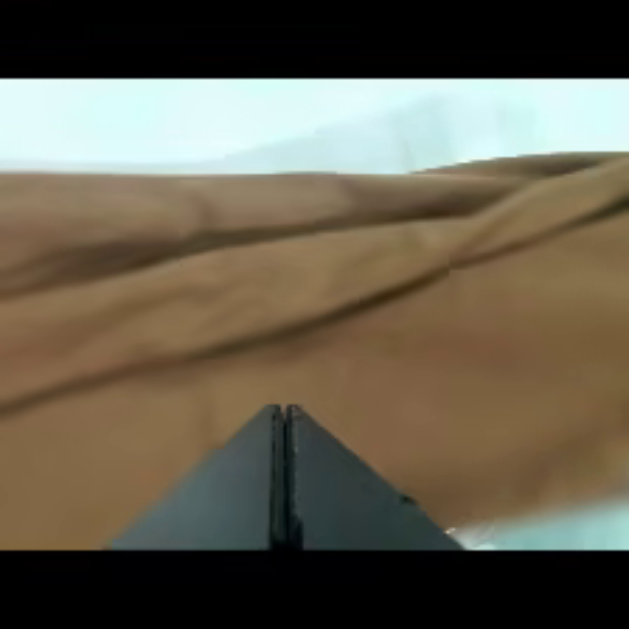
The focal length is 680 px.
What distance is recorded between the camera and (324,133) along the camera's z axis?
12.34 inches

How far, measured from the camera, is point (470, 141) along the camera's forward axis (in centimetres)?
36.5

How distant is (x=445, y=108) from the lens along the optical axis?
1.169 feet

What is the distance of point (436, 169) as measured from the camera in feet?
1.150

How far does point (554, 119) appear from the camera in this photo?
405 millimetres

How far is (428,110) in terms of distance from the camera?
350 millimetres

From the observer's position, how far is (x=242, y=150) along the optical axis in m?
0.292

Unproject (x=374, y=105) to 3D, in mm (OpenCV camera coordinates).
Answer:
(40, -108, 330)

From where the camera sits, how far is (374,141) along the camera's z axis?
329 millimetres

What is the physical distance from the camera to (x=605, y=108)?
0.434m
